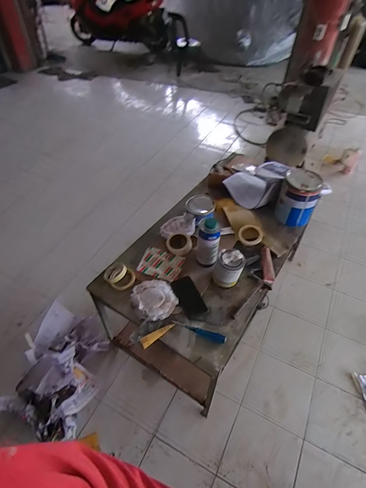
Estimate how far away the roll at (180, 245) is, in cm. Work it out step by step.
Opposite edges: (165, 245), (192, 245)
True span across the view ≈ 11.5 cm
Span in the image = 192 − 165 = 27 px
Focal length ≈ 290 px
Distance from the camera = focal length × true span ÷ span in the image = 290 × 11.5 ÷ 27 = 123.5 cm
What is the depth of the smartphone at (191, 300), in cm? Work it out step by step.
Opposite edges: (178, 278), (199, 317)
True span across the view ≈ 16.4 cm
Span in the image = √((199 − 178)² + (317 − 278)²) = 44 px
Distance from the camera = focal length × true span ÷ span in the image = 290 × 16.4 ÷ 44 = 108.1 cm
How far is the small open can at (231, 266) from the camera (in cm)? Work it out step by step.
Opposite edges: (236, 249), (220, 287)
True span across the view ≈ 15.4 cm
Span in the image = √((236 − 220)² + (287 − 249)²) = 41 px
Distance from the camera = focal length × true span ÷ span in the image = 290 × 15.4 ÷ 41 = 108.9 cm
